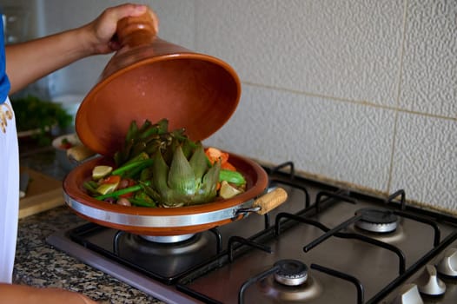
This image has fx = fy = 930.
Query: From this vantage point, how far off is the terracotta tagine lid? Tell me briefly.
Result: Approximately 1.42 m.
Query: Give me the width of the terracotta tagine lid, please. Tell me briefly.
Result: Around 0.24 m, I'd say.
Query: Please tell me the depth of the black grate bar near [344, 235] as seen from the camera. Tell me briefly.
Result: Roughly 1.29 m from the viewpoint.
Query: How wide do my fingers need to spread to hold the artichoke near [183, 175]? Tell me briefly.
Result: 0.09 m
